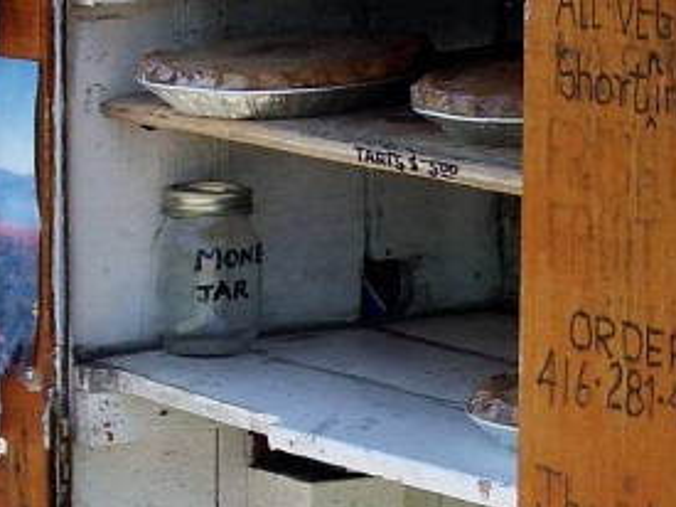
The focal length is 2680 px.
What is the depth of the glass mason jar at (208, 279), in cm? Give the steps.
Edge pixels: (208, 180), (208, 356)
True size ≈ 19.4 cm
Size in pixels = 356 − 180 = 176 px
Distance from the camera = focal length × true size / size in pixels = 2680 × 19.4 / 176 = 295.4 cm
